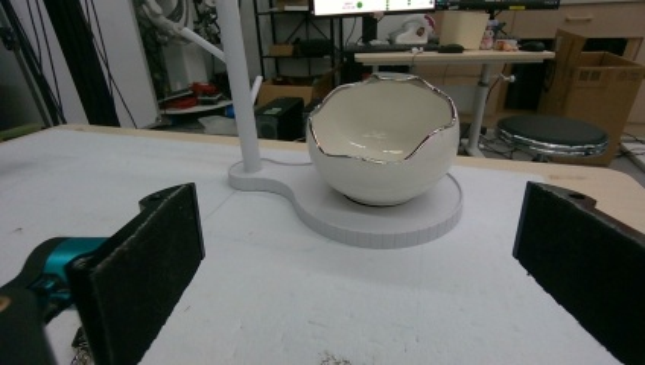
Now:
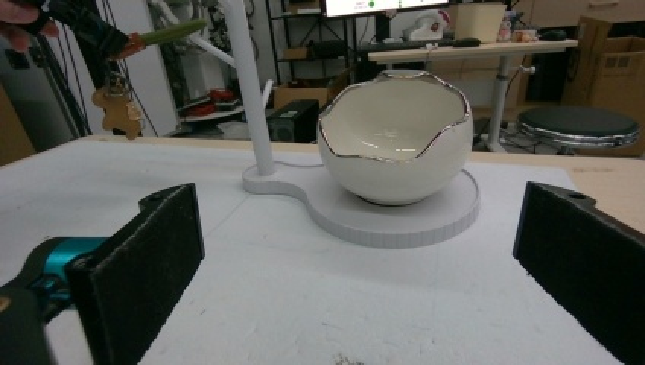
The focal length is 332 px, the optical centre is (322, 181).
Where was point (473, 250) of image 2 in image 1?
[456, 251]
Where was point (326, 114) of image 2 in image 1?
[316, 113]
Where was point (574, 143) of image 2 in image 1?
[548, 151]
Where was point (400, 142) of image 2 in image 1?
[388, 143]
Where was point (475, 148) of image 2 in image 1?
[458, 152]
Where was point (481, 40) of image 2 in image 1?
[465, 47]
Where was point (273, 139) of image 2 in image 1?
[259, 135]
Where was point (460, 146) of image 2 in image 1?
[446, 150]
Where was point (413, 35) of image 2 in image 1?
[399, 39]
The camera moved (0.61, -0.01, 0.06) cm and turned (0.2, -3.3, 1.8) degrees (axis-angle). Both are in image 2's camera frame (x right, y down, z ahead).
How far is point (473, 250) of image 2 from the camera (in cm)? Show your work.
Match in image 1: (456, 251)
Lens distortion: small
With the camera's turn undone = (456, 251) rotated by (-0.2, 3.3, -1.8) degrees = (481, 249)
Disparity in x = 481 - 473 = 8 px, too small to triangulate
Depth by eye: about 25.5 cm
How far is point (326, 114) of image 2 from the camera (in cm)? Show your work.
Match in image 1: (316, 113)
Lens distortion: small
With the camera's turn undone = (316, 113) rotated by (-0.2, 3.3, -1.8) degrees = (333, 114)
Disparity in x = 333 - 326 = 7 px, too small to triangulate
Depth by eye: about 31.6 cm
